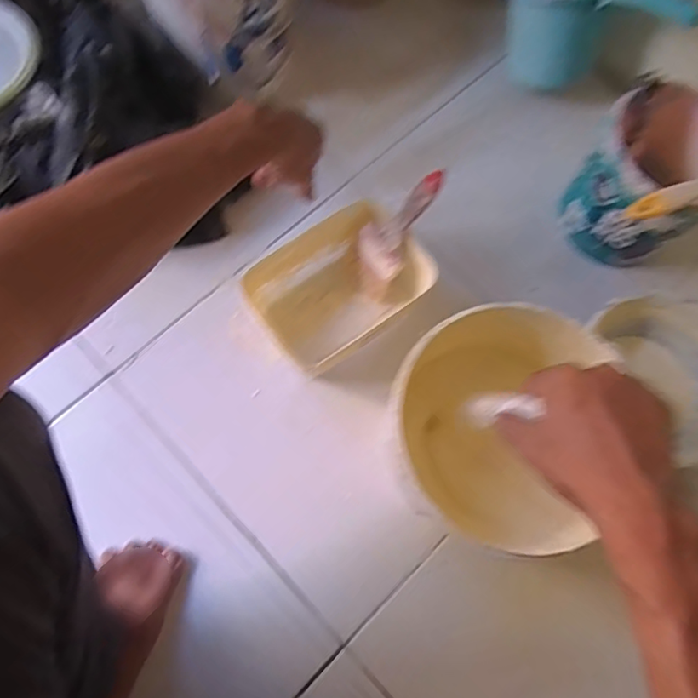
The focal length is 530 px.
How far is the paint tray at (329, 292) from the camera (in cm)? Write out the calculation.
Endpoints: (273, 340), (413, 237)
Physical span ≈ 20.7 cm
Apparent span = √((413 − 273)² + (340 − 237)²) = 174 px
Distance from the camera = focal length × physical span ÷ apparent span = 530 × 20.7 ÷ 174 = 63.1 cm
